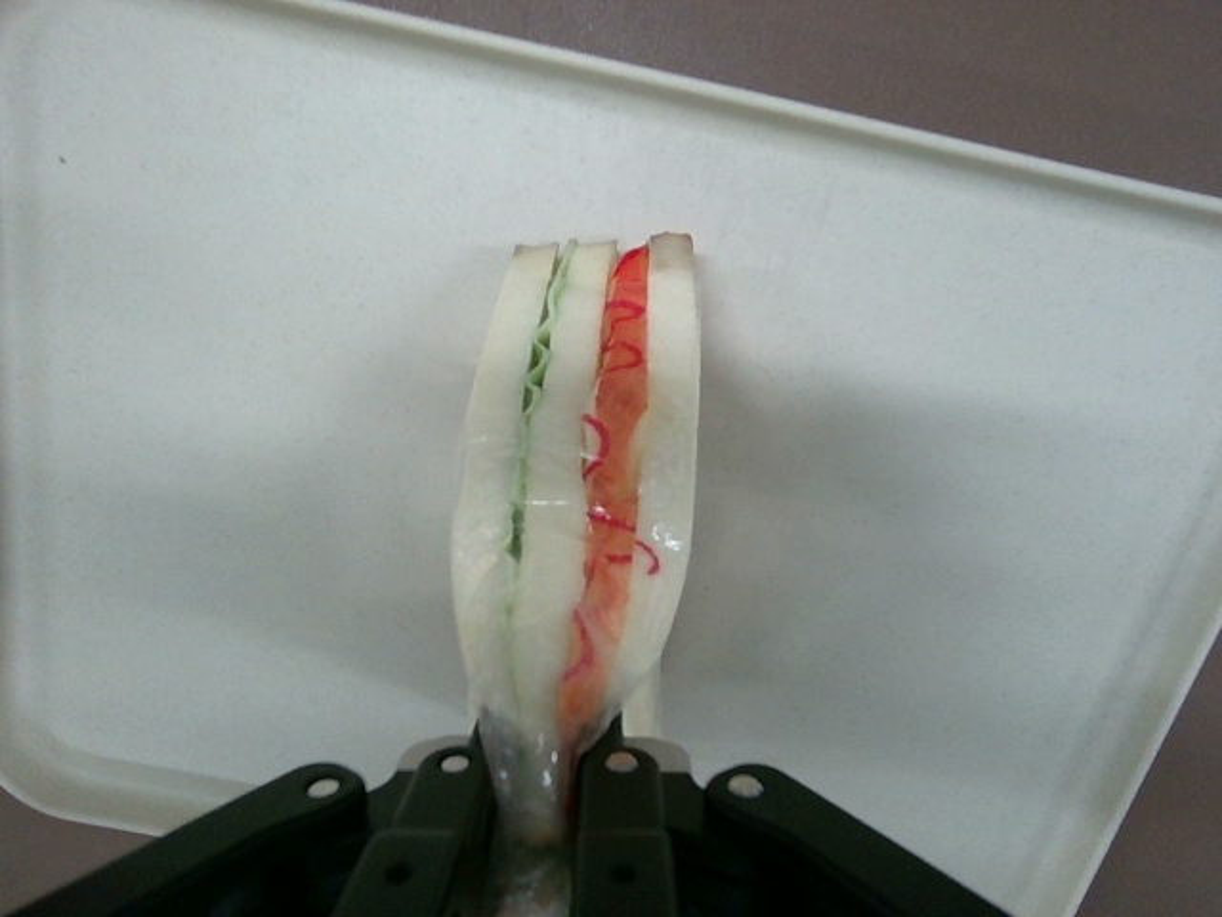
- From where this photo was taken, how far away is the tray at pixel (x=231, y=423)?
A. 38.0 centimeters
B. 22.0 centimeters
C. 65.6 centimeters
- B
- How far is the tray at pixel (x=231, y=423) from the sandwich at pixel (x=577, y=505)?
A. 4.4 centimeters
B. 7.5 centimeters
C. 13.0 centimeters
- C
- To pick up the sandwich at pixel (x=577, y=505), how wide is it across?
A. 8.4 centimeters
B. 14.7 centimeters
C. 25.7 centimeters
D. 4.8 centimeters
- D
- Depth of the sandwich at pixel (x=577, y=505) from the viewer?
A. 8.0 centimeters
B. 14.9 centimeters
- B
